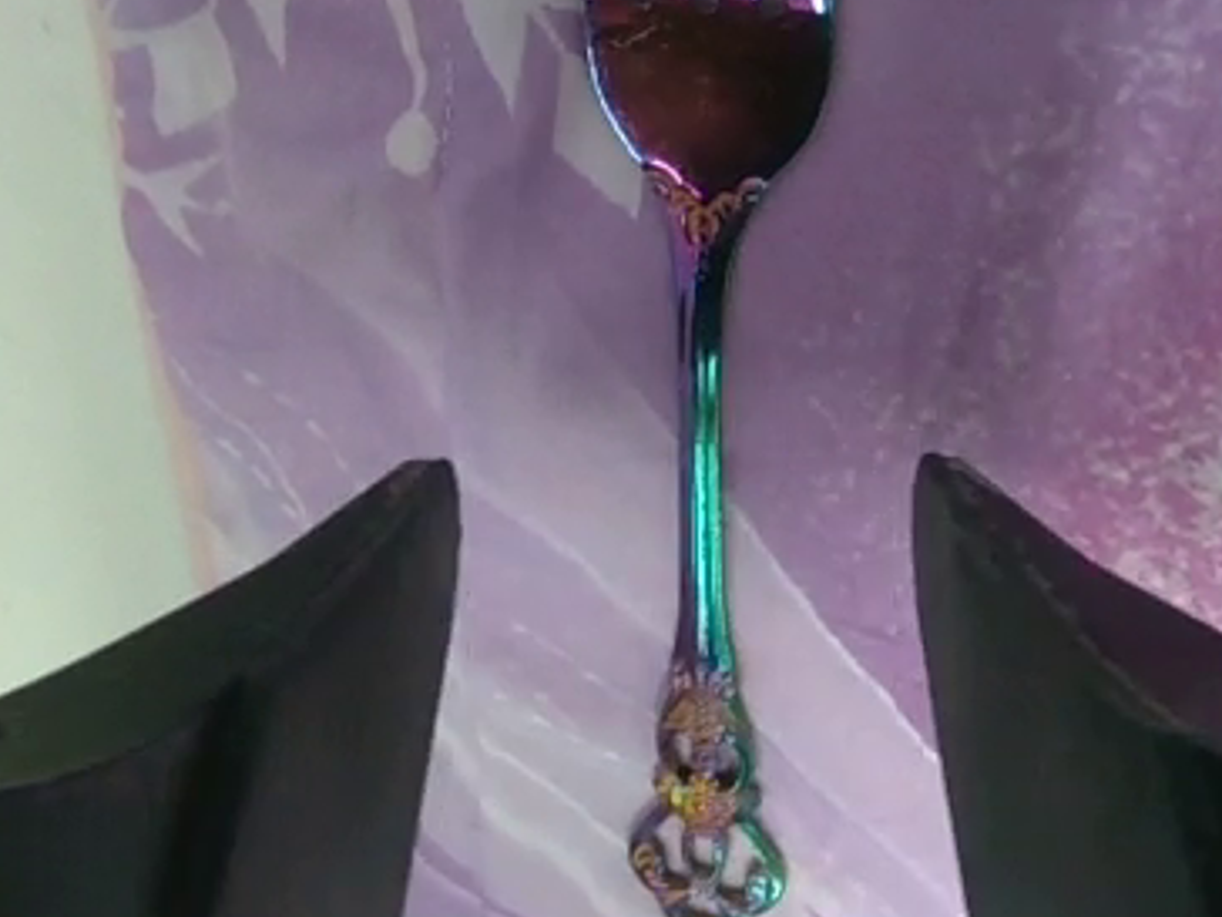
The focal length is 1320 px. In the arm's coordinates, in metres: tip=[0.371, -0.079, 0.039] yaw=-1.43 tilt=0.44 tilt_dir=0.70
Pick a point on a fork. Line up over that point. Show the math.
Fork: pixel (710, 62)
Spot straight below the gripper: (713, 415)
Offset right in the picture ≈ 0.001 m
Offset up in the picture ≈ 0.046 m
Picture right, in the arm's axes = (cos(yaw), sin(yaw)) = (cos(-1.43), sin(-1.43)) = (0.140, -0.990)
Picture up, in the arm's axes = (-sin(yaw), cos(yaw)) = (0.990, 0.140)
Move = offset right × picture right + offset up × picture up = 0.001 × (0.140, -0.990) + 0.046 × (0.990, 0.140) = (0.046, 0.005) m
New position = tip + move = (0.371, -0.079) + (0.046, 0.005) = (0.417, -0.074) m
Distance to move = √(0.046² + 0.005²) = 0.046 m
Lined up already (within 0.02 m)? 0.046 ≥ 0.02, so no
